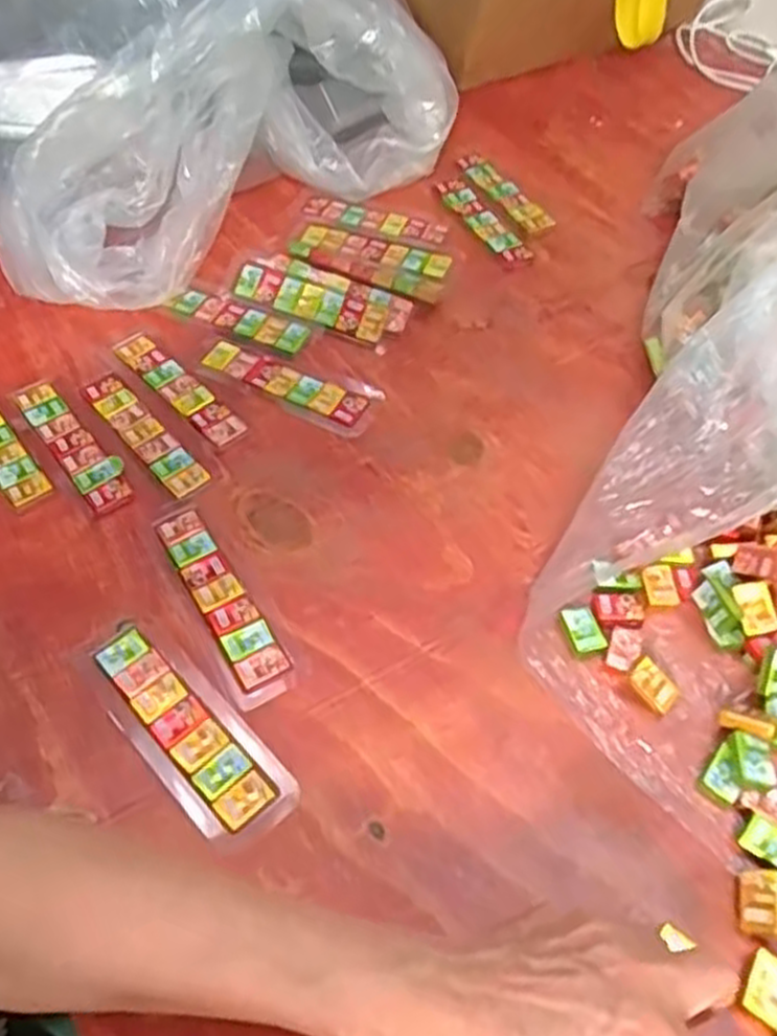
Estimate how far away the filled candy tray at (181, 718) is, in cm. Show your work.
Endpoints: (106, 638), (266, 828)
Physical span ≈ 12.3 cm
Span in pixels = √((266 − 106)² + (828 − 638)²) = 248 px
Focal length ≈ 830 px
Depth = focal length × physical span ÷ span in pixels = 830 × 12.3 ÷ 248 = 41.2 cm
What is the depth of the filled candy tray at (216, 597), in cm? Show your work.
Endpoints: (180, 512), (273, 697)
Physical span ≈ 11.4 cm
Span in pixels = √((273 − 180)² + (697 − 512)²) = 207 px
Depth = focal length × physical span ÷ span in pixels = 830 × 11.4 ÷ 207 = 45.7 cm
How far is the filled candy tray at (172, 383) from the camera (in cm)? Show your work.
Endpoints: (126, 339), (236, 440)
Physical span ≈ 9.9 cm
Span in pixels = √((236 − 126)² + (440 − 339)²) = 149 px
Depth = focal length × physical span ÷ span in pixels = 830 × 9.9 ÷ 149 = 55.1 cm
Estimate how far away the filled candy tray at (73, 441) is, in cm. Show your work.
Endpoints: (30, 386), (120, 506)
Physical span ≈ 9.5 cm
Span in pixels = √((120 − 30)² + (506 − 386)²) = 150 px
Depth = focal length × physical span ÷ span in pixels = 830 × 9.5 ÷ 150 = 52.6 cm
